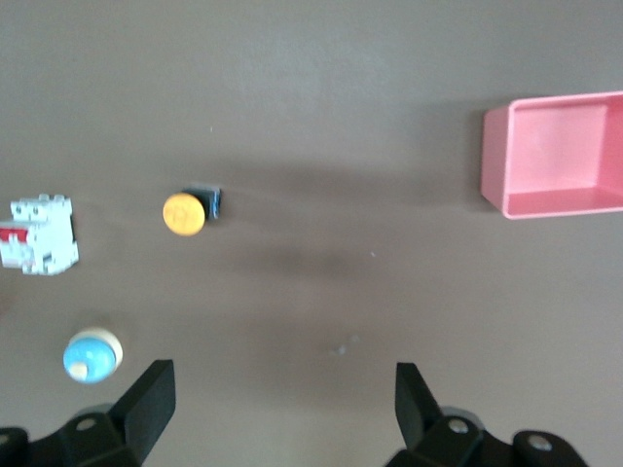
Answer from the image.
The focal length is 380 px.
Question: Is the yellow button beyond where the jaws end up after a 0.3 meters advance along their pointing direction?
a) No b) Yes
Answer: a)

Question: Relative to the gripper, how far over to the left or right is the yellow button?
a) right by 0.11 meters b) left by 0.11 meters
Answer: b)

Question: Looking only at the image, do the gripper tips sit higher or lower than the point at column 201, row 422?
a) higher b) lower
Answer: a)

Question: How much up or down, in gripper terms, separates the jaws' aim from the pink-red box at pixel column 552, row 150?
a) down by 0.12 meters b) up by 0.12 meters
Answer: b)

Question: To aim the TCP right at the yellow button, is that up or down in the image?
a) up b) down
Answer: a)

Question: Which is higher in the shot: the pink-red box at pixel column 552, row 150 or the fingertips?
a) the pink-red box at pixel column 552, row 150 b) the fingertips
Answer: a)

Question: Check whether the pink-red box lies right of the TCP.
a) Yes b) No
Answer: a)

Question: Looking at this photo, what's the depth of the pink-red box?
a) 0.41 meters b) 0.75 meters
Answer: a)

